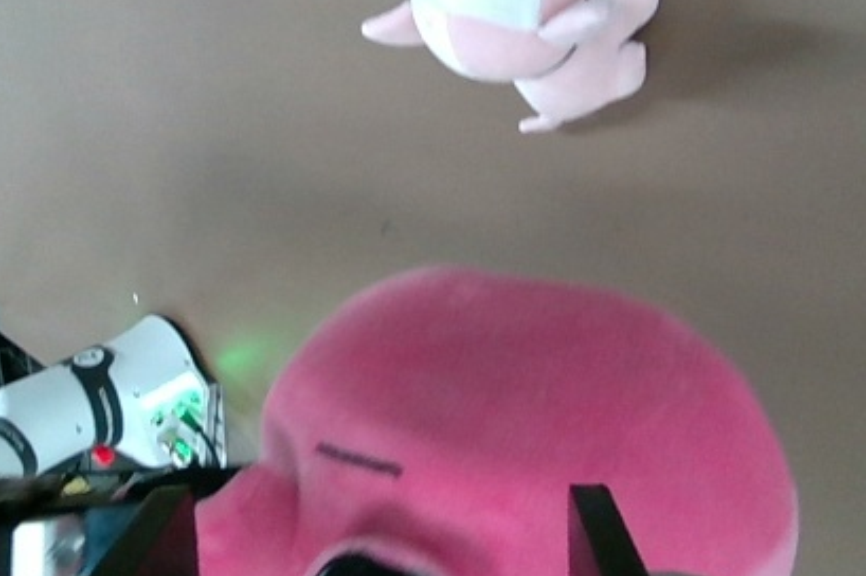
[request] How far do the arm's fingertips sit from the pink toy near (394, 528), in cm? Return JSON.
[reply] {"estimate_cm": 0.4}
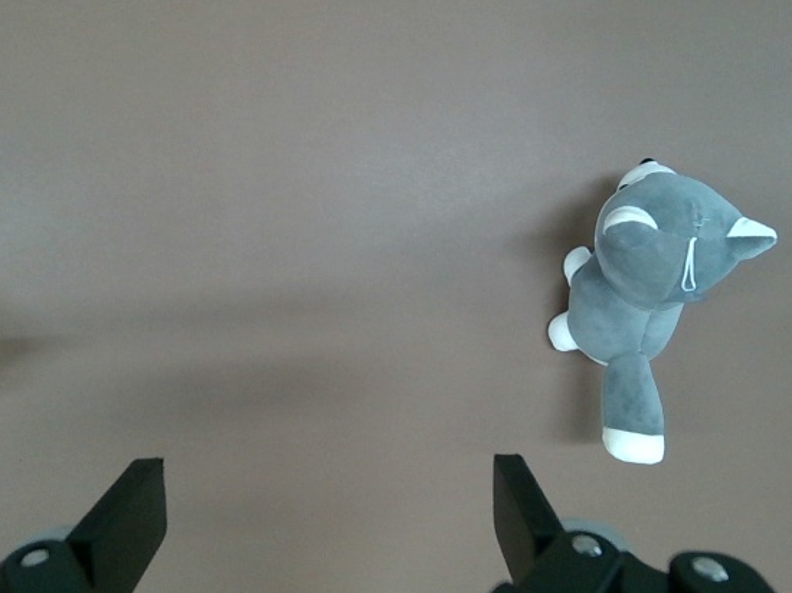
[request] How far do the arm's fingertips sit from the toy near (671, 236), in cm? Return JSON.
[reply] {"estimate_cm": 39.3}
